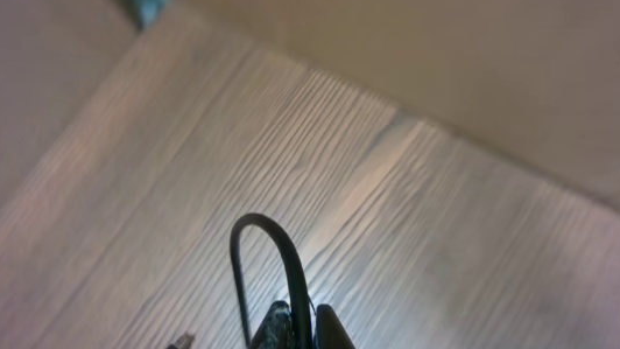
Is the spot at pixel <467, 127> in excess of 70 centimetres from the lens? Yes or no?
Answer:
no
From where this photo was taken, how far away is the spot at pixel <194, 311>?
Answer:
about 40.7 centimetres
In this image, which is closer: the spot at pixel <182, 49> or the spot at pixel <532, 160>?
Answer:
the spot at pixel <532, 160>
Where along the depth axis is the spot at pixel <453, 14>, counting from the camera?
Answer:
about 27.5 centimetres
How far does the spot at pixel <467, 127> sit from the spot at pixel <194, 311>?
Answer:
about 35.1 centimetres
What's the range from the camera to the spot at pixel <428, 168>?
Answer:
about 41.1 centimetres
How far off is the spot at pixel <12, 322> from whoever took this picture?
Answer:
about 44.1 centimetres
